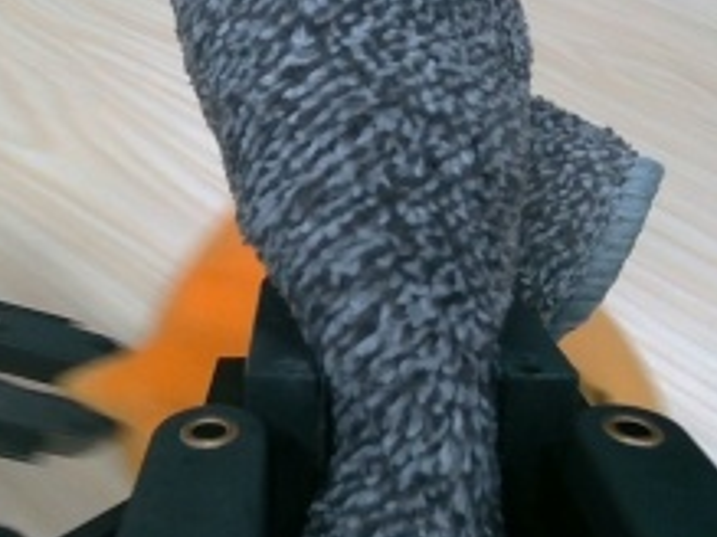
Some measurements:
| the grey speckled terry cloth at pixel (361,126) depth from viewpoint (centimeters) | 7.7 |
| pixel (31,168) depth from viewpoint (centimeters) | 30.4 |
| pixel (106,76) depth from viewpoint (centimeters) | 33.3 |
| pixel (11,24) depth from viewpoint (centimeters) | 35.2 |
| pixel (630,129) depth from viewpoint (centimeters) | 31.5 |
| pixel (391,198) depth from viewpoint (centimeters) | 7.6 |
